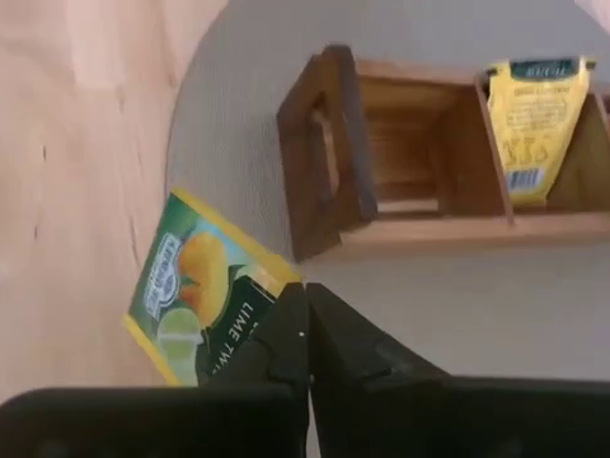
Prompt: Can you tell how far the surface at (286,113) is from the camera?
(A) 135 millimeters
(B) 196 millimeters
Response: B

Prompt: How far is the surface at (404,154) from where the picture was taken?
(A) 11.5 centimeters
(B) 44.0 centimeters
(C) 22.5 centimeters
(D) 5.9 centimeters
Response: C

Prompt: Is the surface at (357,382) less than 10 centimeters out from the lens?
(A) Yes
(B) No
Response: A

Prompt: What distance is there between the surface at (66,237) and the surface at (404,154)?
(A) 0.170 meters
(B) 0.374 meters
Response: A

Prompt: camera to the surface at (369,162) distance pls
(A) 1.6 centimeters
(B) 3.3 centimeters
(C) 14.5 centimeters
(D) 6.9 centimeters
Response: C

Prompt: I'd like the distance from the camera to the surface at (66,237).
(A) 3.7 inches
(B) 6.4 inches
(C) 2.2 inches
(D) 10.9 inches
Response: B

